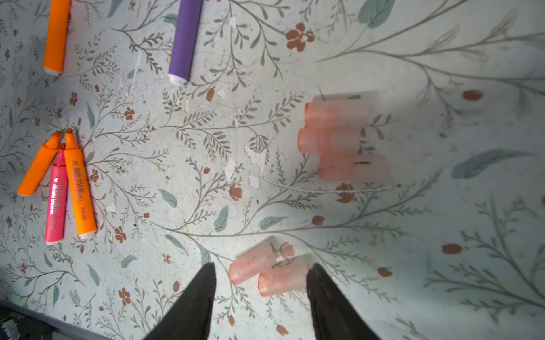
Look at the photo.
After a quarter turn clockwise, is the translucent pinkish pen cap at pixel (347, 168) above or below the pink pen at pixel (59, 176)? below
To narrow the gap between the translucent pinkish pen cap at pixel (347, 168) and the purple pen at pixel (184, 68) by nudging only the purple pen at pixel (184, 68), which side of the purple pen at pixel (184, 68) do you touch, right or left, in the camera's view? left
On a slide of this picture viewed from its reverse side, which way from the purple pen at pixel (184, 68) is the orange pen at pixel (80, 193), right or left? right
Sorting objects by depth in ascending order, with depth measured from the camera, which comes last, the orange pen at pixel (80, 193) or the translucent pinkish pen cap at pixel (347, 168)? the orange pen
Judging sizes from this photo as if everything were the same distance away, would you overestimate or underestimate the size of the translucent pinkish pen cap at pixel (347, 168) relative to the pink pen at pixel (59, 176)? overestimate
